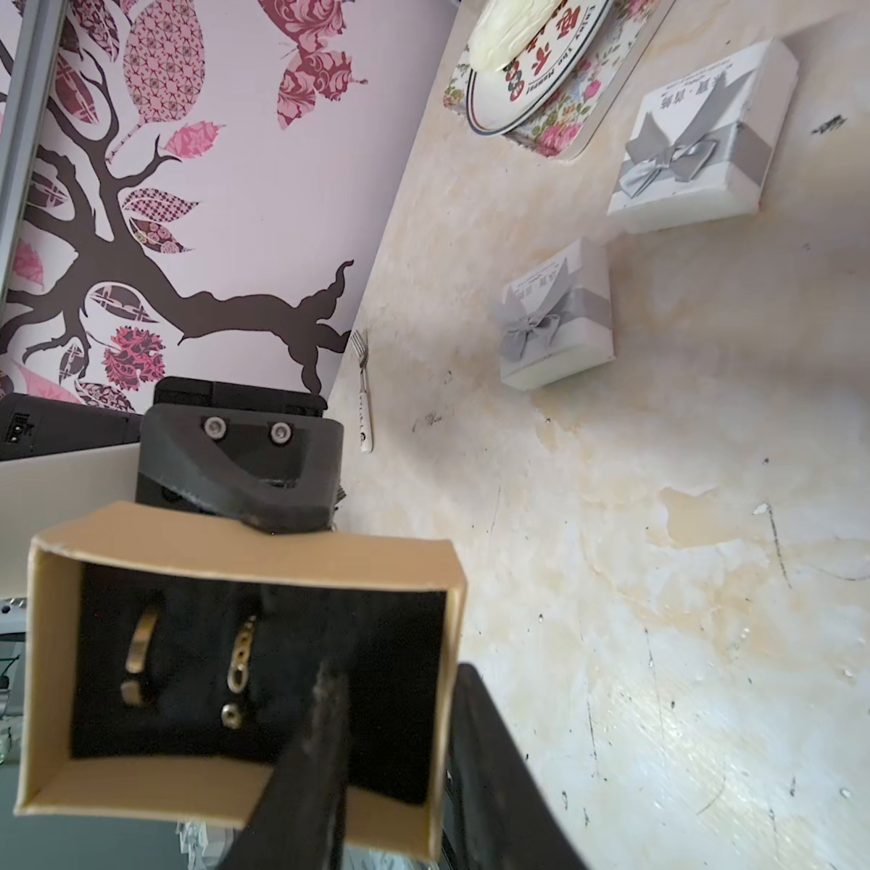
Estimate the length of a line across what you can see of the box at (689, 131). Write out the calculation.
True size ≈ 7.8 cm
Opposite edges: (638, 116), (772, 156)
Size in pixels = √((772 − 638)² + (156 − 116)²) = 140 px
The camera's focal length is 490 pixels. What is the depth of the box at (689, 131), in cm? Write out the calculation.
Distance = focal length × true size ÷ size in pixels = 490 × 7.8 ÷ 140 = 27.3 cm
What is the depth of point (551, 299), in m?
0.322
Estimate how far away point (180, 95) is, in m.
0.609
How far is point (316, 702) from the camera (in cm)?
8.2
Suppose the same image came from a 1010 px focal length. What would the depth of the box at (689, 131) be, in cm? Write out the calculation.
Distance = focal length × true size ÷ size in pixels = 1010 × 7.8 ÷ 140 = 56.3 cm
